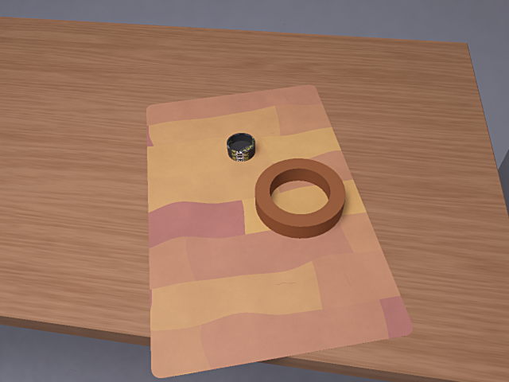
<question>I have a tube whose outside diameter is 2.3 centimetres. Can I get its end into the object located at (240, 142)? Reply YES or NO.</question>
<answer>YES</answer>
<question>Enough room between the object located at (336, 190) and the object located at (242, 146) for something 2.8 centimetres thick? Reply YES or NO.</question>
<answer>YES</answer>
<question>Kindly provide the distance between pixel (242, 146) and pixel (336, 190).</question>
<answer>15.9 centimetres</answer>
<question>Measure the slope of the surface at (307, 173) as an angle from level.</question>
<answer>89 deg</answer>
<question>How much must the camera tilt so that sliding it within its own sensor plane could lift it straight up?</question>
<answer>49 deg</answer>
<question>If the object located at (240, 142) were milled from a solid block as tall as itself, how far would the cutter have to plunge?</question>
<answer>1.4 centimetres</answer>
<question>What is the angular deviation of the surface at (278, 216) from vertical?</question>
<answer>89 deg</answer>
